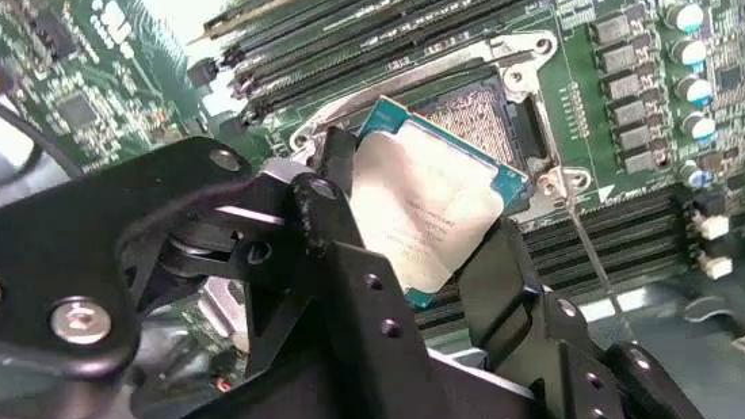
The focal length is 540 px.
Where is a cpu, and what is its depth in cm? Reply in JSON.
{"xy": [426, 208], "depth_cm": 14.4}
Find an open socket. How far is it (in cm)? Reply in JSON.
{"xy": [491, 121], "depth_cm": 19.8}
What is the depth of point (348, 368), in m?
0.072
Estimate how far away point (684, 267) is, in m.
0.229
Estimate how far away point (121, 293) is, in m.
0.066
